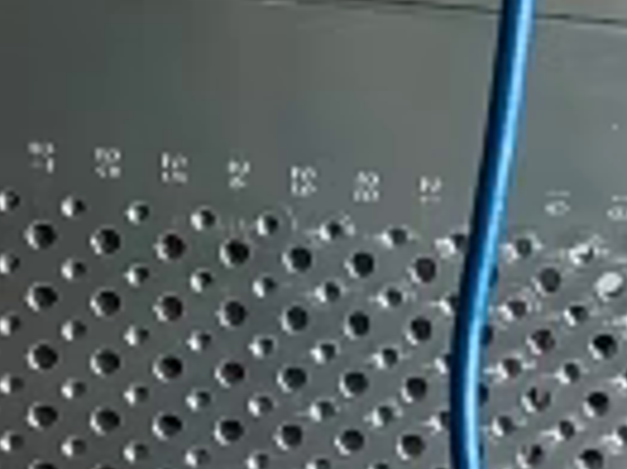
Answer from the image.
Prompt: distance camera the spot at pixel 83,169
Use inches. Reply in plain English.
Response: It's 17.5 inches away.

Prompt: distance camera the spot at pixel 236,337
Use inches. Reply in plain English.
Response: It's 17.7 inches away.

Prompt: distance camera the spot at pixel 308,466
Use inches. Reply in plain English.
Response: It's 18.0 inches away.

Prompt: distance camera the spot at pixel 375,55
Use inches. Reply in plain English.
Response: It's 16.8 inches away.

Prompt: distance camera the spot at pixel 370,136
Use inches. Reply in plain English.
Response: It's 17.0 inches away.

